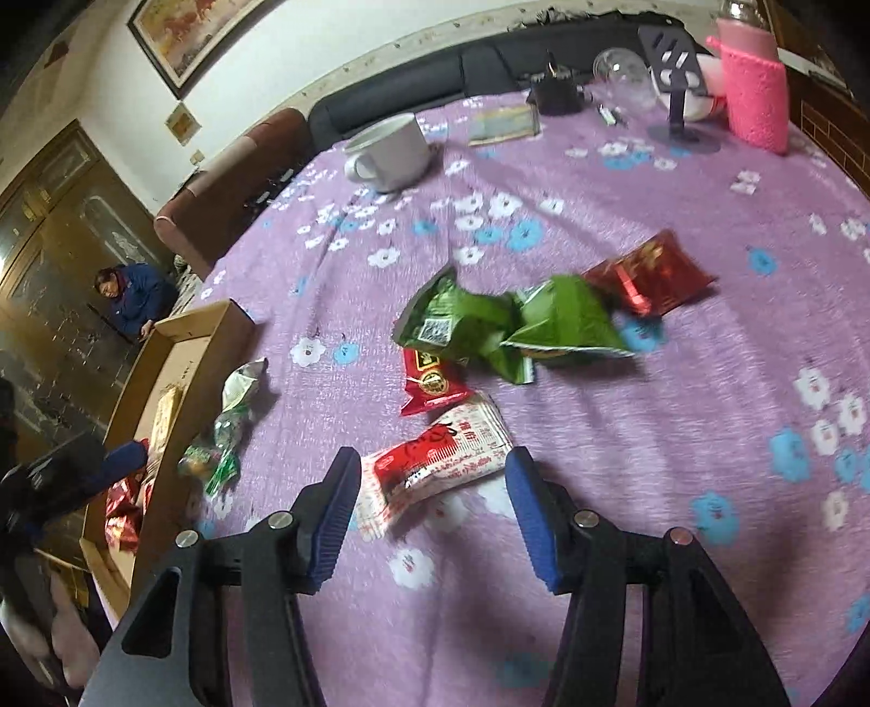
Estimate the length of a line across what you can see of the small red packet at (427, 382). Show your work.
Actual size ≈ 2.7 cm
Endpoints: (405, 382), (465, 383)
Size in pixels = sqrt((465 - 405)^2 + (383 - 382)^2) = 60 px
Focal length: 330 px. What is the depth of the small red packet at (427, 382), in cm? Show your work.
Distance from the camera = focal length * actual size / size in pixels = 330 * 2.7 / 60 = 14.9 cm
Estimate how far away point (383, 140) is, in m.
0.259
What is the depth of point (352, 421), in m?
0.171
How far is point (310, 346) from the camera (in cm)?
21.6
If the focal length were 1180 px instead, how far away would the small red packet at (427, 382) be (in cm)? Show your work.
Distance from the camera = focal length * actual size / size in pixels = 1180 * 2.7 / 60 = 53.1 cm
